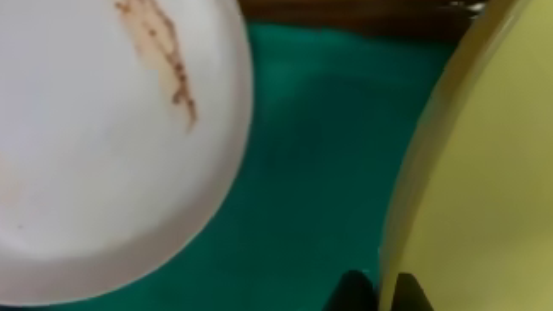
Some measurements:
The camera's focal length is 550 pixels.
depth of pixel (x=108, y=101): 26cm
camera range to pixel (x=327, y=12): 25cm
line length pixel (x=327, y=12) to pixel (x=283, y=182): 8cm
